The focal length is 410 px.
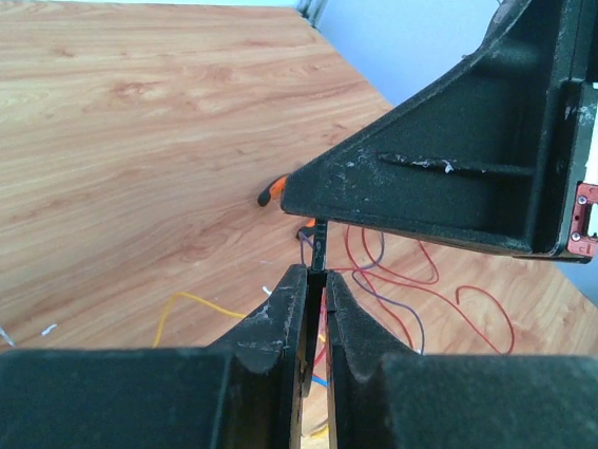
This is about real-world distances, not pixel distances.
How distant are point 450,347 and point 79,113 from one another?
40.0 centimetres

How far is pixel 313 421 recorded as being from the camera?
288 mm

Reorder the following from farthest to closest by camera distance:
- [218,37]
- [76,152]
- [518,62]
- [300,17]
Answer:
1. [300,17]
2. [218,37]
3. [76,152]
4. [518,62]

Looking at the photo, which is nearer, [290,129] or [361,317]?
[361,317]

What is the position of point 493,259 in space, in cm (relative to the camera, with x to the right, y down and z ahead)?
(23.5, 4.2, 48.7)

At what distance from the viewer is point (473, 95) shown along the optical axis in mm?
134

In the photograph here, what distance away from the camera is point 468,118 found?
13.4 cm

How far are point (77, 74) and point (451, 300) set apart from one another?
17.04 inches

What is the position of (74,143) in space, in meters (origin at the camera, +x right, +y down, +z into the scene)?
(-0.189, -0.068, 0.353)

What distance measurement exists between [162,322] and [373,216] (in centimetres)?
20.7

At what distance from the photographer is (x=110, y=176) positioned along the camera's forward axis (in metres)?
0.347

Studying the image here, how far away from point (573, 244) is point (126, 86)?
42.4cm

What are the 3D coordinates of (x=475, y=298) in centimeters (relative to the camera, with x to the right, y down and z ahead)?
(18.9, 7.9, 43.3)

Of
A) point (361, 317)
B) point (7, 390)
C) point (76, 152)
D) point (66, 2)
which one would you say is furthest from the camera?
point (66, 2)

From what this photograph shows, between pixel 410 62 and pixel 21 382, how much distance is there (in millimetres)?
707

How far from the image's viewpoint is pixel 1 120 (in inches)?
13.33

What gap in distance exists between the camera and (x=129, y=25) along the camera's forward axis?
0.483 meters

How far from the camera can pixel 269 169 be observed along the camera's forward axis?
42.9cm

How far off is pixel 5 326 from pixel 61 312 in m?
0.029

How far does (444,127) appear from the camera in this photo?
13.5 centimetres

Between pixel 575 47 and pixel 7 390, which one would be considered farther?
pixel 575 47

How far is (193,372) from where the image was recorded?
37 mm

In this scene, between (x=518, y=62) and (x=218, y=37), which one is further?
(x=218, y=37)
